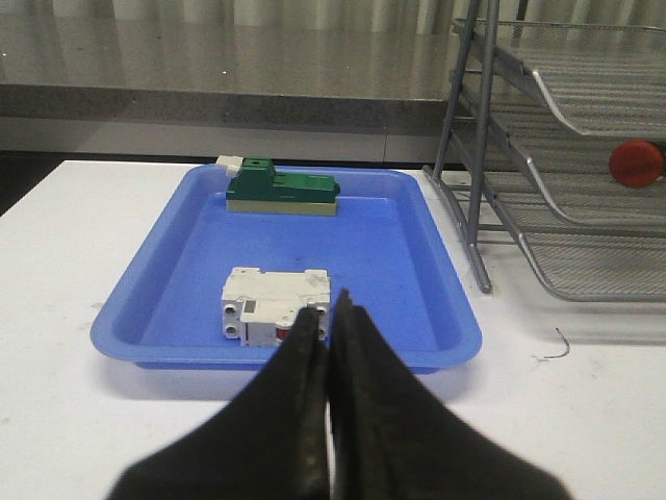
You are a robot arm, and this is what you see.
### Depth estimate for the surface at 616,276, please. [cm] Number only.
47.0

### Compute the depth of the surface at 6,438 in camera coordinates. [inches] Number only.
11.6

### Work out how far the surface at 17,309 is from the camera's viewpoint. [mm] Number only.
396

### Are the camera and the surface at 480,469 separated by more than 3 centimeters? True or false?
True.

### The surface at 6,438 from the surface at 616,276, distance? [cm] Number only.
48.5

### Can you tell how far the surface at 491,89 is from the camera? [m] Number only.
0.447

